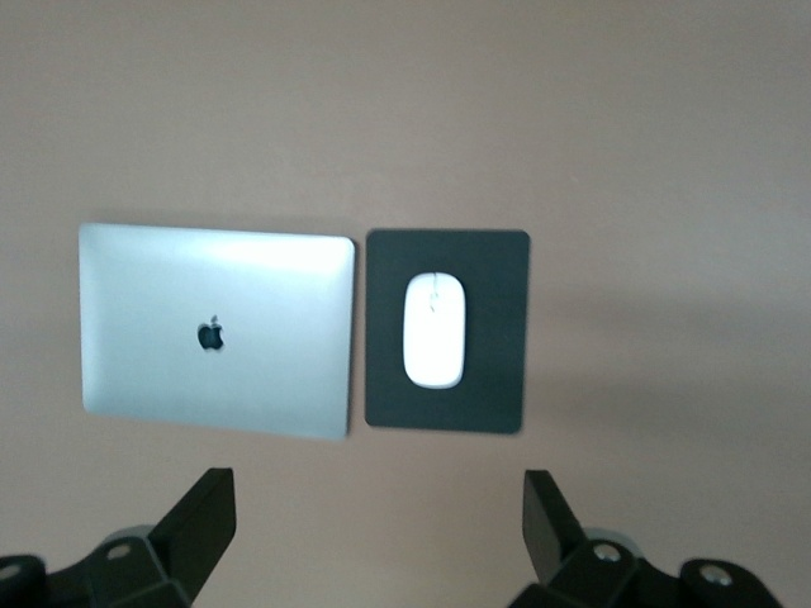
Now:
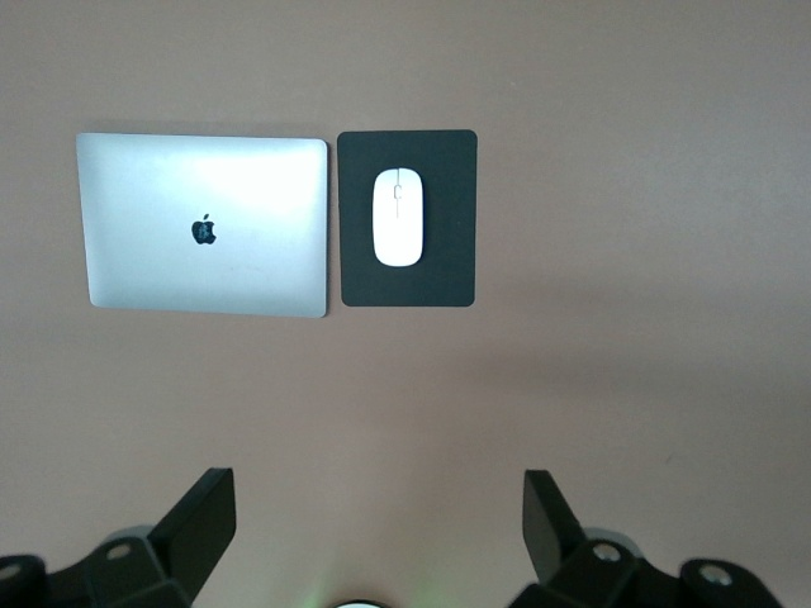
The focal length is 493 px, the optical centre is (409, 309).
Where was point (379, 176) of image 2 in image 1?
[413, 281]
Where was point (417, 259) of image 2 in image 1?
[455, 377]
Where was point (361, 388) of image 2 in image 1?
[384, 523]
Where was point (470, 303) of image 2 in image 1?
[517, 430]
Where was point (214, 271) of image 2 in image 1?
[221, 381]
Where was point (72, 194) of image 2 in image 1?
[72, 288]
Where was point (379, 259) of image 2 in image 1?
[410, 375]
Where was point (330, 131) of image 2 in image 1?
[358, 227]
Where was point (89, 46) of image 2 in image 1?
[100, 132]
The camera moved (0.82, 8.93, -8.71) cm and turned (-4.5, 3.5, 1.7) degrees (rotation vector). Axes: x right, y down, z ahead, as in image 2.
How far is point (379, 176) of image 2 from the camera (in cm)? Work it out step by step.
In image 1: (413, 281)
Lens distortion: small
With the camera's turn undone = (413, 281) rotated by (4.5, -3.5, -1.7) degrees = (381, 242)
Disparity in y = 242 − 176 = 66 px
Pixels from centre = 242 − 309 = -67 px
Depth = (focal length × move down − pixels from centre × move ahead) / disparity = (493 × 8.93 − (-67) × (-8.71)) / 66 = (4402.49 − 583.57) / 66 = 3818.92 / 66 = 57.9 cm
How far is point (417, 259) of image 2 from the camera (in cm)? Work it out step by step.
In image 1: (455, 377)
Lens distortion: small
With the camera's turn undone = (455, 377) rotated by (4.5, -3.5, -1.7) degrees = (426, 337)
Disparity in y = 337 − 259 = 78 px
Pixels from centre = 337 − 309 = 28 px
Depth = (focal length × move down − pixels from centre × move ahead) / disparity = (493 × 8.93 − 28 × (-8.71)) / 78 = (4402.49 − (-243.88)) / 78 = 4646.37 / 78 = 59.6 cm
